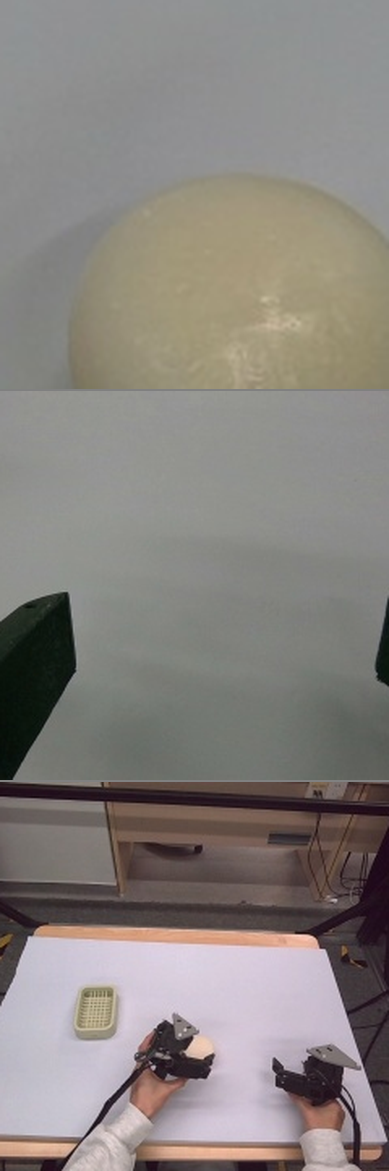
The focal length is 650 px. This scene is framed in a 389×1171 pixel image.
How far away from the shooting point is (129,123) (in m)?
0.18

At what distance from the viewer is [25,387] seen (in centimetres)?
13.4

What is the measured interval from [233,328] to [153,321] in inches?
0.54

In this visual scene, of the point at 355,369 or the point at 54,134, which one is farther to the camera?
the point at 54,134

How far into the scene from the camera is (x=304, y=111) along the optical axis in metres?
0.19

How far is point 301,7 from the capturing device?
8.33 inches

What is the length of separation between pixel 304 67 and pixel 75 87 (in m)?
0.07

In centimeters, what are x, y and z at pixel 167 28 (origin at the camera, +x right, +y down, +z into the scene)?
(-0.8, -5.1, 20.3)

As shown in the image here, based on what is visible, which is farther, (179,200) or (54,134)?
(54,134)

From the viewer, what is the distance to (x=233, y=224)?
120mm

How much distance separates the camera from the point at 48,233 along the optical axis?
15.7 cm

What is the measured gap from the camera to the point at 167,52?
7.73 inches

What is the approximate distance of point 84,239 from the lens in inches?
6.18

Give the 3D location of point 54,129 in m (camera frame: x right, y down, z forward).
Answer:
(-0.038, -0.018, 0.177)

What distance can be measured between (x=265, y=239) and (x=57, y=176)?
0.07 m

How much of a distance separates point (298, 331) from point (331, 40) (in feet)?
0.39

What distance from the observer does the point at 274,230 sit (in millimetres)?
120

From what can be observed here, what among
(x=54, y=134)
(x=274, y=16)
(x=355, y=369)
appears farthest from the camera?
(x=274, y=16)

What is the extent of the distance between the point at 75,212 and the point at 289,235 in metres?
0.06

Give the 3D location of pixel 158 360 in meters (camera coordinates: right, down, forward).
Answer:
(-0.006, 0.028, 0.106)

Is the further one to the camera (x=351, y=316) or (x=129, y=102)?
(x=129, y=102)

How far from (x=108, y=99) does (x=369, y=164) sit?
7.4 cm

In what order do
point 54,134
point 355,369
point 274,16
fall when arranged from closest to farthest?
point 355,369 → point 54,134 → point 274,16
